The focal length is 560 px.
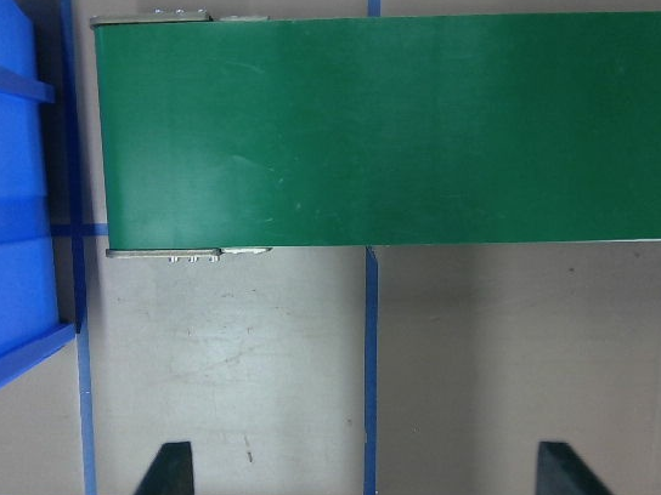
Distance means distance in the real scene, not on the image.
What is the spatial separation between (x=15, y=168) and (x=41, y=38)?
4.46 inches

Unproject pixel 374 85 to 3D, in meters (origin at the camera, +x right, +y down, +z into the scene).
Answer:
(0.029, -0.107, 0.373)

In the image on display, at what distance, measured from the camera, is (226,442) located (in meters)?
0.47

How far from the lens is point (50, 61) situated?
0.44m

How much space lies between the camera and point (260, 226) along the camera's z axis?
0.38 m

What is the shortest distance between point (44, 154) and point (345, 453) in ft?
1.13

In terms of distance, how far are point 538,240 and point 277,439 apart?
0.868 ft

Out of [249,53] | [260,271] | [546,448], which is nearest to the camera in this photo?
[546,448]

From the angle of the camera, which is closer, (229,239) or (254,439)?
(229,239)

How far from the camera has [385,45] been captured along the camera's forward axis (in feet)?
1.21

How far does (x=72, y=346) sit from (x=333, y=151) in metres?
0.28

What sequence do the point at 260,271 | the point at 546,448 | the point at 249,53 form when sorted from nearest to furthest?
the point at 546,448
the point at 249,53
the point at 260,271

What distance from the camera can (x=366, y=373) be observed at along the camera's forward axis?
46.4 cm

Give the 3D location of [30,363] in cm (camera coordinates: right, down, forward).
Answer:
(-21.2, 8.2, 39.7)

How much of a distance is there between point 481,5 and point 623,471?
39.6 cm

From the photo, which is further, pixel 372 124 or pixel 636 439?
pixel 636 439

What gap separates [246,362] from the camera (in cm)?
46.4

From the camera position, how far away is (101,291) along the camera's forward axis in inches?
18.07

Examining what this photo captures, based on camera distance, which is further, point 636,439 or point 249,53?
point 636,439

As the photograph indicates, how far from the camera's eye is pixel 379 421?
469 mm

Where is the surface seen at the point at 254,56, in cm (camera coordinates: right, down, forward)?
(-5.0, -12.6, 37.0)

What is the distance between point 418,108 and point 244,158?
0.394 ft

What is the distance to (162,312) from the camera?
1.510 ft
